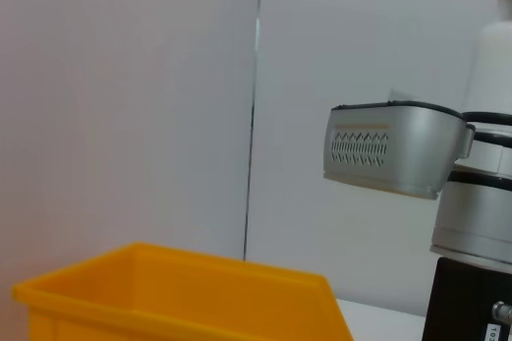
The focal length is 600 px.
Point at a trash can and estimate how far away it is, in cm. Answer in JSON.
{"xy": [198, 335], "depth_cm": 36.9}
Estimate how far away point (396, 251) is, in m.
0.760
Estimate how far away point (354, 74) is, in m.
0.749
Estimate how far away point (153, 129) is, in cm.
61.8
